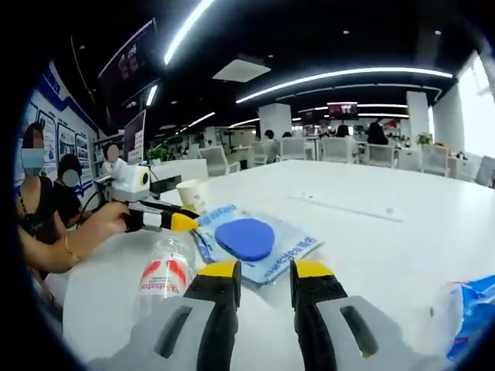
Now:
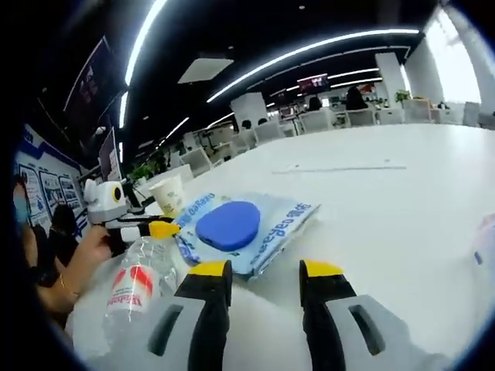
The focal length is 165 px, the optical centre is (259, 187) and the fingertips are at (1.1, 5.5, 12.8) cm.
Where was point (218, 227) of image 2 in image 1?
[237, 238]
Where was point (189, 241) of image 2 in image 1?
[209, 242]
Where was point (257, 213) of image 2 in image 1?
[273, 236]
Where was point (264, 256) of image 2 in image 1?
[276, 273]
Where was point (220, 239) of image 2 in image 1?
[238, 249]
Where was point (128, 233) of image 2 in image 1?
[151, 219]
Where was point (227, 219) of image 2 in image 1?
[246, 233]
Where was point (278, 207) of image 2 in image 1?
[291, 236]
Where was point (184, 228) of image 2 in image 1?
[203, 228]
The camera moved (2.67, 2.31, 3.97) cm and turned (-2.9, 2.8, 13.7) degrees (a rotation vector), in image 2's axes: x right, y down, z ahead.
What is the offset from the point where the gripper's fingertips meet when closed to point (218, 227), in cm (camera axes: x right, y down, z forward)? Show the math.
Same point in image 1: (237, 238)
Lens distortion: too large to triangulate
Depth by eye ≈ 18.6 cm
Right of the camera ≈ -4.9 cm
Down from the camera ≈ 4.7 cm
From the fingertips = (right, down, depth) - fingertips = (-4.9, 4.7, 18.6) - (1.1, 5.5, 12.8) = (-6.0, -0.8, 5.8) cm
Would the fingertips close on that exact spot? no
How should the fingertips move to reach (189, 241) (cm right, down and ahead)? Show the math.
Same point in image 1: (209, 242)
Lens distortion: too large to triangulate
Depth by eye ≈ 19.3 cm
Right of the camera ≈ -9.1 cm
Down from the camera ≈ 7.0 cm
From the fingertips = (right, down, depth) - fingertips = (-9.1, 7.0, 19.3) - (1.1, 5.5, 12.8) = (-10.2, 1.5, 6.5) cm
Would the fingertips close on that exact spot? no
